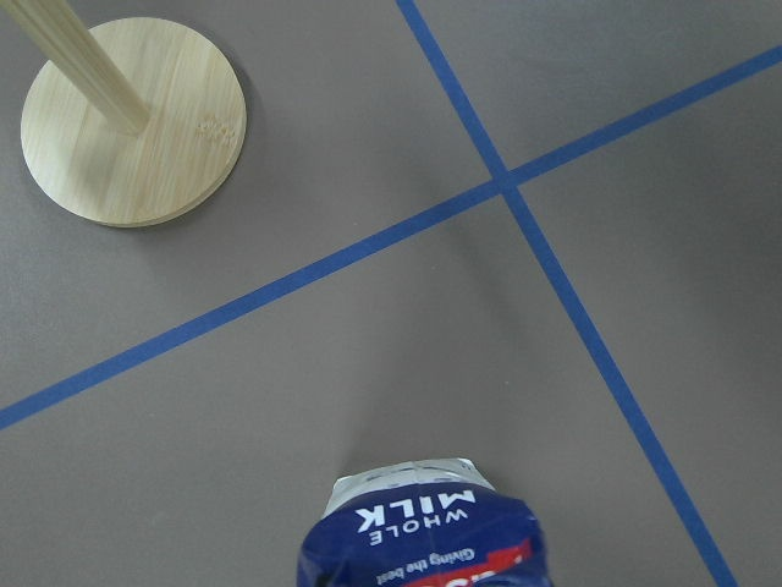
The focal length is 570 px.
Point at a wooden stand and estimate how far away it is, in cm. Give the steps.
Location: (135, 116)
Edges: (22, 120), (240, 87)
Size in pixels = sqrt((240 - 22)^2 + (120 - 87)^2) = 220 px
Actual size: about 12.7 cm
Depth = focal length * actual size / size in pixels = 570 * 12.7 / 220 = 32.9 cm
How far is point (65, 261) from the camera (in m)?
0.323
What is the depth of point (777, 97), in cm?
34.7
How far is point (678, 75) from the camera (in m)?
0.349
